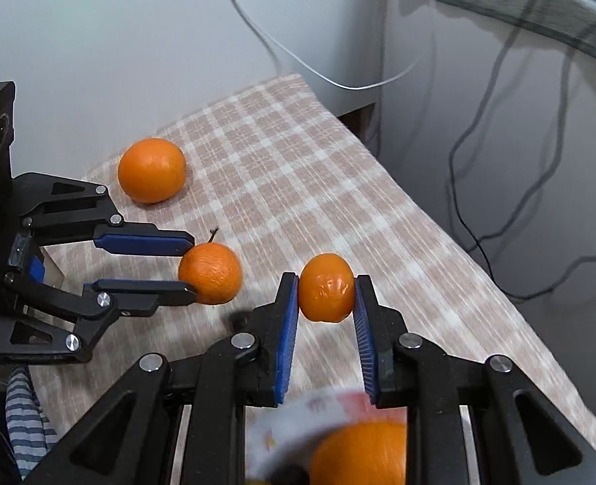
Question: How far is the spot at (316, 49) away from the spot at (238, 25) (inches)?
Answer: About 5.1 inches apart.

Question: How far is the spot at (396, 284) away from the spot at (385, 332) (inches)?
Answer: About 5.5 inches apart.

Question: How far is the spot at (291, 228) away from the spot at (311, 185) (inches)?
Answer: About 1.9 inches apart.

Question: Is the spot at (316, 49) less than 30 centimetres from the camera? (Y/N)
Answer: N

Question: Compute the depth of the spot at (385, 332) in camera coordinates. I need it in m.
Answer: Estimated at 0.085 metres.

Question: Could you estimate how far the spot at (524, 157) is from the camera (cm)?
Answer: It's roughly 27.7 centimetres from the lens.

